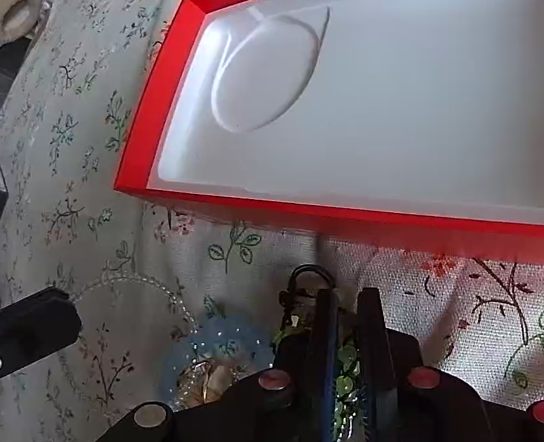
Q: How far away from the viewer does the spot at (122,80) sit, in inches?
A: 10.4 in
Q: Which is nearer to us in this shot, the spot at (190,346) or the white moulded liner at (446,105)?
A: The white moulded liner at (446,105)
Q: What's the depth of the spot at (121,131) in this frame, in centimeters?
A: 25.1 cm
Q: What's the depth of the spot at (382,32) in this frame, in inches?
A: 4.6 in
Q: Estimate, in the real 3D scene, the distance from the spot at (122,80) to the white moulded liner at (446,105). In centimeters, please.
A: 23.9 cm
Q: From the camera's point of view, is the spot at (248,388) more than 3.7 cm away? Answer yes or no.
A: Yes
